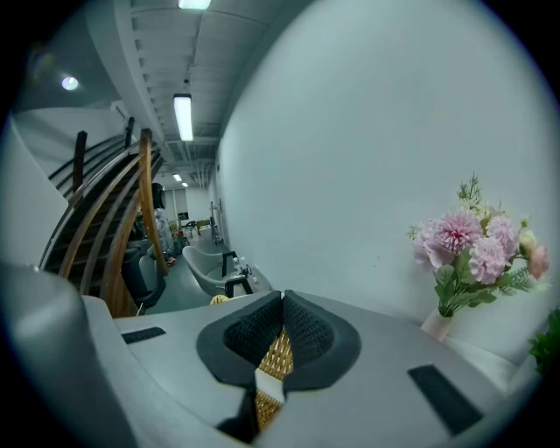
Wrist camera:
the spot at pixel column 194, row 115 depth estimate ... 162.4 cm
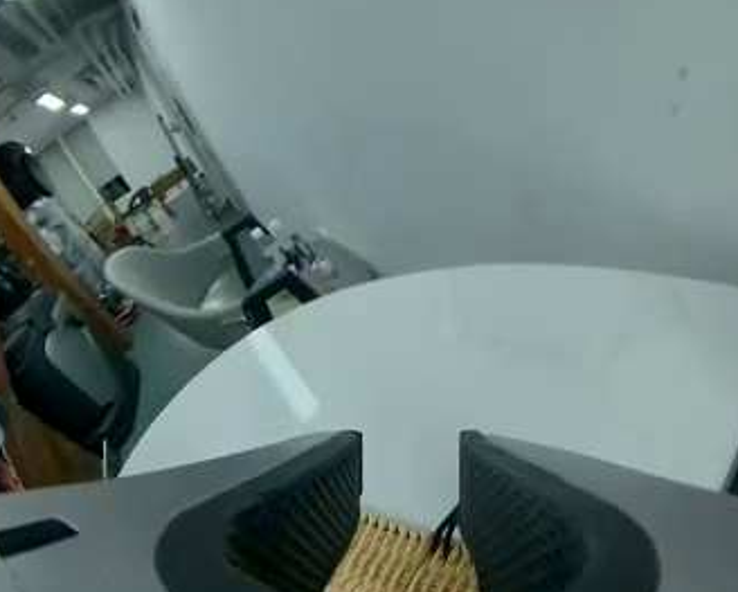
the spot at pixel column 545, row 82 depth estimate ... 24.3 cm
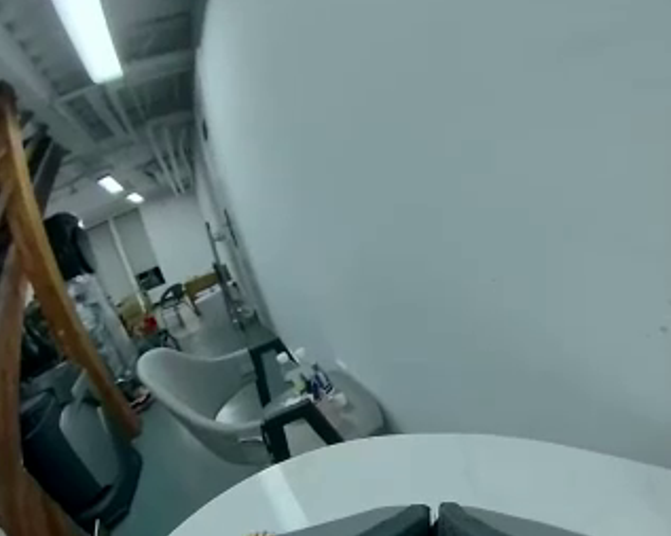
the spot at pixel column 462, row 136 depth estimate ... 37.0 cm
